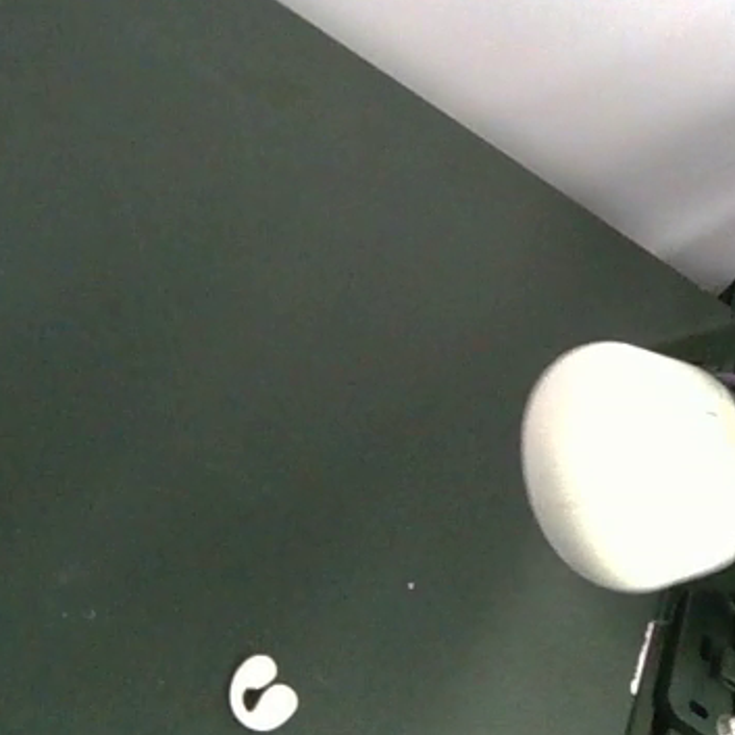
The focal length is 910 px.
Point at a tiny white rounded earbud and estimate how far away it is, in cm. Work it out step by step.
Pixel: (265, 717)
Edges: (240, 669), (280, 727)
Size in the image = sqrt((280 - 240)^2 + (727 - 669)^2) = 70 px
Actual size: about 2.7 cm
Distance from the camera = focal length * actual size / size in the image = 910 * 2.7 / 70 = 35.1 cm
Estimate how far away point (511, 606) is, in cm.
43.7
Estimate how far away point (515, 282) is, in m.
0.611
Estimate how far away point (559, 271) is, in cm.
63.9
